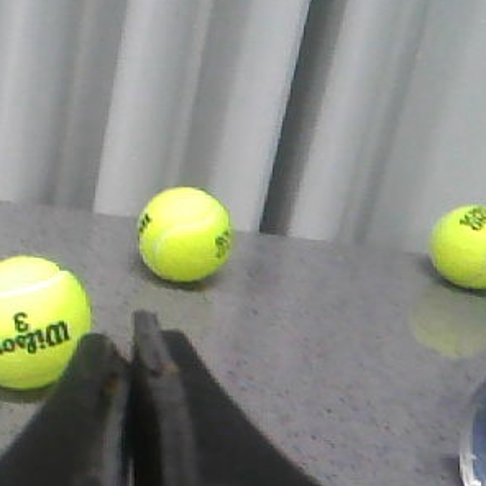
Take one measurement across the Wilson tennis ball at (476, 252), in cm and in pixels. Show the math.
Actual size ~ 6.4 cm
Edge pixels: (476, 206), (476, 288)
Size in pixels = 288 - 206 = 82 px
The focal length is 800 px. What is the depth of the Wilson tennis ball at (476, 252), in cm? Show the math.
Distance = focal length * actual size / size in pixels = 800 * 6.4 / 82 = 62.4 cm
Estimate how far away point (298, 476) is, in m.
0.08
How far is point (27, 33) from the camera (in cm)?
63.1
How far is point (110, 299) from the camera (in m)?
0.53
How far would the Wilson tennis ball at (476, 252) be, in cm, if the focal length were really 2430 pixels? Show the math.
Distance = focal length * actual size / size in pixels = 2430 * 6.4 / 82 = 189.7 cm
